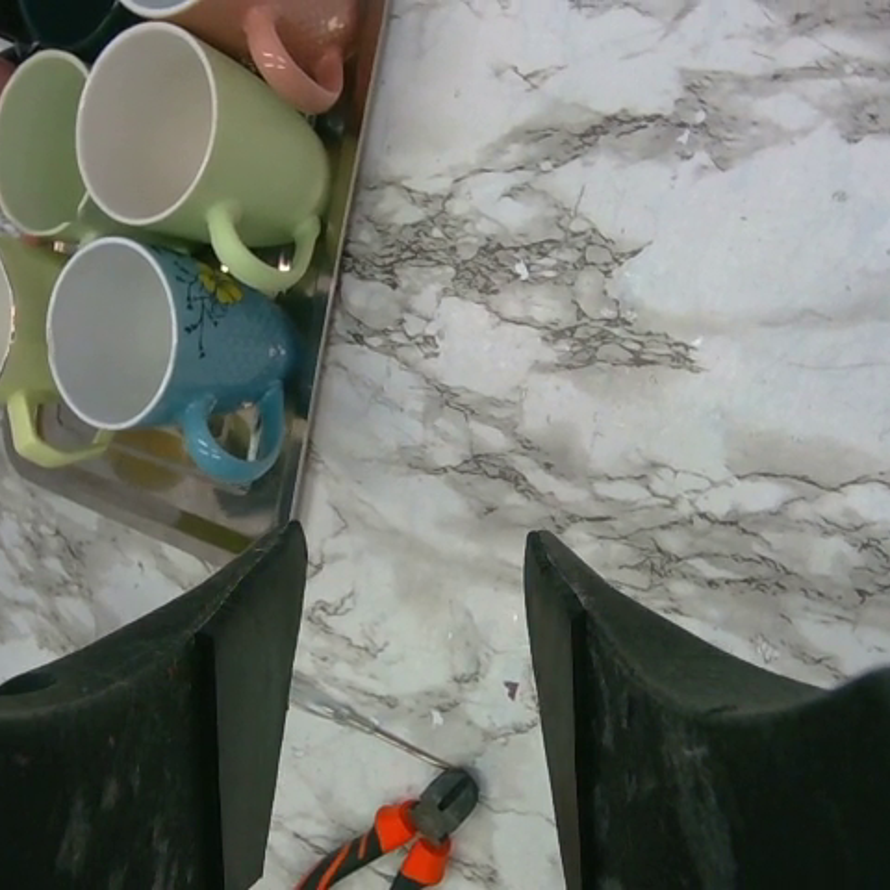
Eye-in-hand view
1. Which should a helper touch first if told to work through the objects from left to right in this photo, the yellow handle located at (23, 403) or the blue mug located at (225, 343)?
The yellow handle
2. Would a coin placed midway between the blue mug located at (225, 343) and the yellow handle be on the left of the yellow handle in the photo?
No
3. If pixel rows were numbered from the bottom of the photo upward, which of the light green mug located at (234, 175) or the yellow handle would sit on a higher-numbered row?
The light green mug
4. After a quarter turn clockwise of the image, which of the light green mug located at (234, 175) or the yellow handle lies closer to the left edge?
The yellow handle
